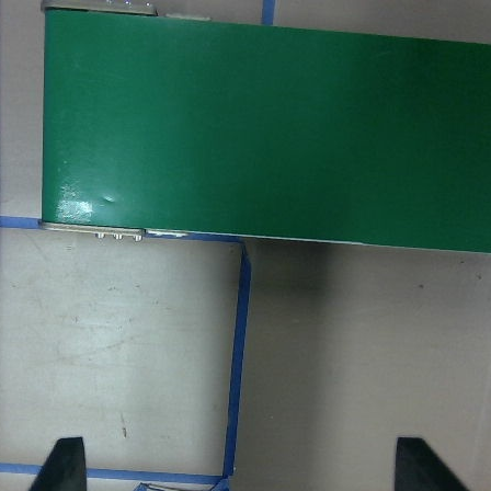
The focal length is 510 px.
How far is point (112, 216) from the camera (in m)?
0.383
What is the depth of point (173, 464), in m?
0.494
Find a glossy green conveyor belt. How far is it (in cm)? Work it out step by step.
Position in the image: (186, 125)
Opposite edges: (292, 236), (306, 30)
Span in the image = √((306 − 292)² + (236 − 30)²) = 206 px
Real span ≈ 14.9 cm
Distance = focal length × real span / span in the image = 510 × 14.9 / 206 = 36.9 cm
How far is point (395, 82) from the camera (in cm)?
37.0
